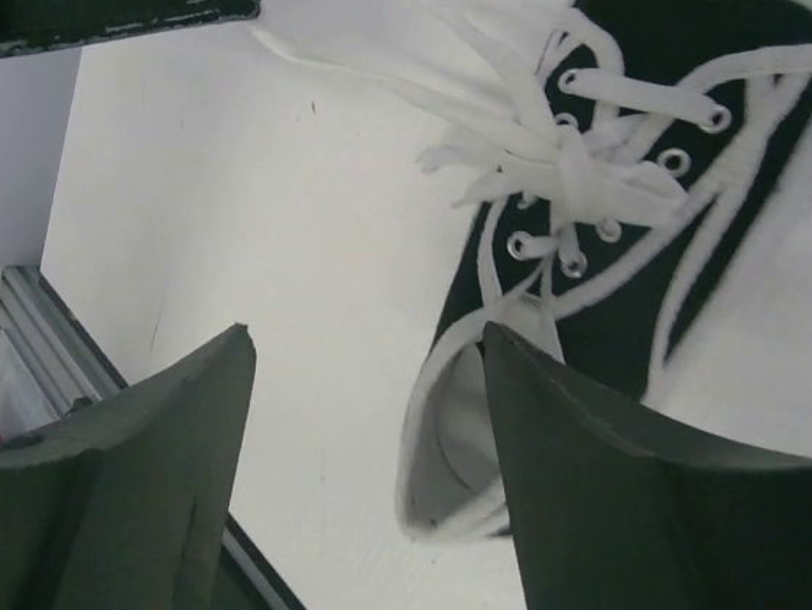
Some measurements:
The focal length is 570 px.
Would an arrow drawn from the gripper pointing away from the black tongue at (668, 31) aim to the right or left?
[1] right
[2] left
2
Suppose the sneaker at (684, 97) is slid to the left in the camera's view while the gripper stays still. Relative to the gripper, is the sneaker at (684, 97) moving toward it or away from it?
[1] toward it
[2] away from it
1
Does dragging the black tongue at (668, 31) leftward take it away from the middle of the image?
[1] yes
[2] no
2
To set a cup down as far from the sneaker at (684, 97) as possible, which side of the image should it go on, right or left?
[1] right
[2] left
2
